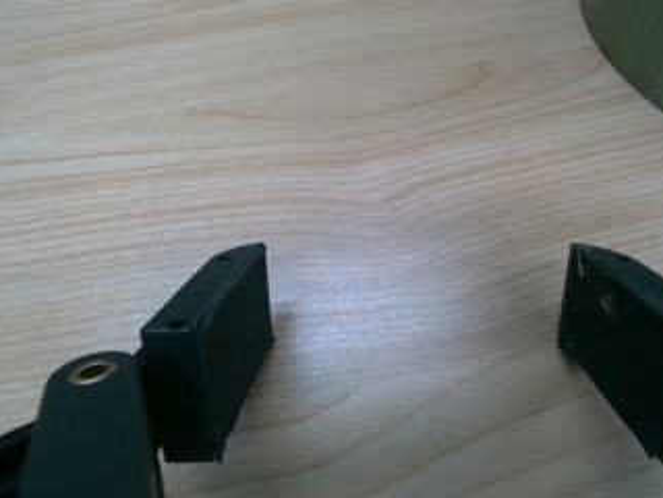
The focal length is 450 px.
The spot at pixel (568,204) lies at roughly 11.9 cm from the camera.
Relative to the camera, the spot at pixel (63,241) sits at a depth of 12.5 cm.
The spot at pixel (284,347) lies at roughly 10.7 cm from the camera.
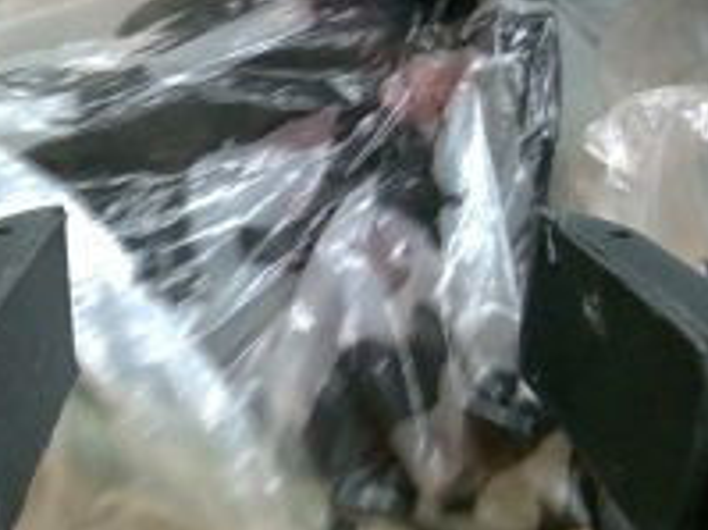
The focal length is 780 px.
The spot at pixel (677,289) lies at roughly 8.3 cm from the camera.
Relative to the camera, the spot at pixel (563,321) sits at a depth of 9.6 cm.
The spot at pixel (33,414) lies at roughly 8.0 cm from the camera.
